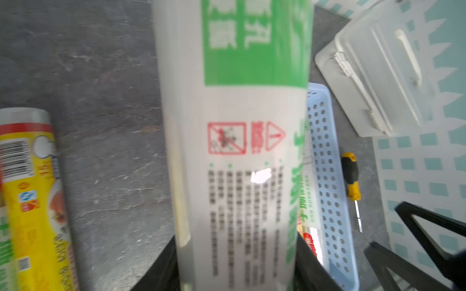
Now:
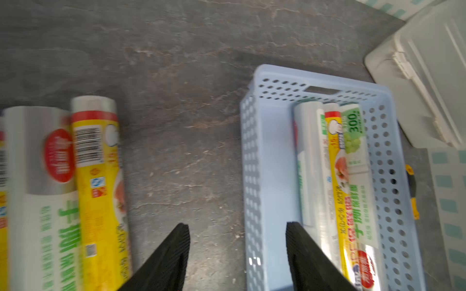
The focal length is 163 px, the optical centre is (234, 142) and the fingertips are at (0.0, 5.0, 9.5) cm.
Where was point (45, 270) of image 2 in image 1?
out of view
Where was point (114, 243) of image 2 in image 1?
[51, 253]
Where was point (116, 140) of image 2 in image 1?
[50, 151]
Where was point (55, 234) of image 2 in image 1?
out of view
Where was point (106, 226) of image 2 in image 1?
[40, 238]
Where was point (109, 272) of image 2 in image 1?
[46, 283]
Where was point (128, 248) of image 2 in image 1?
[70, 256]
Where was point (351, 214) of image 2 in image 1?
[298, 201]
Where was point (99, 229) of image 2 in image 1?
[32, 242]
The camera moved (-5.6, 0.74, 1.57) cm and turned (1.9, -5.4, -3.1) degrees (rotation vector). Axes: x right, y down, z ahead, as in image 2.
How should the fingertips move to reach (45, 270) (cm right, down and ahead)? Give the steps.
In image 1: out of view, so can't triangulate
Depth by eye ≈ 14.3 cm
Right of the camera ≈ -16.6 cm
Down from the camera ≈ 10.6 cm
From the fingertips = (right, down, depth) − fingertips = (-16.6, 10.6, 14.3) − (0.0, 5.0, 9.5) = (-16.6, 5.6, 4.8) cm
Would the fingertips close on that exact spot? no
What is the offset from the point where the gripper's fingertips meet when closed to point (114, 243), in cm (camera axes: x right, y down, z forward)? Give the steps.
In image 1: (51, 253)
Lens distortion: small
With the camera's turn undone = (51, 253) rotated by (-1.9, 5.4, 3.1) degrees = (74, 241)
Shift in x = 74 − 114 = -40 px
Pixels from centre = 74 − 234 = -160 px
Depth = (focal length × move right − pixels from centre × move ahead) / shift = (163 × (-5.6) − (-160) × 1.57) / (-40) = (-912.8 − (-251.2)) / (-40) = -661.6 / (-40) = 16.5 cm
Right of the camera ≈ -12.2 cm
Down from the camera ≈ 9.6 cm
From the fingertips = (right, down, depth) − fingertips = (-12.2, 9.6, 16.5) − (0.0, 5.0, 9.5) = (-12.2, 4.6, 7.0) cm
Would the fingertips close on that exact spot? no
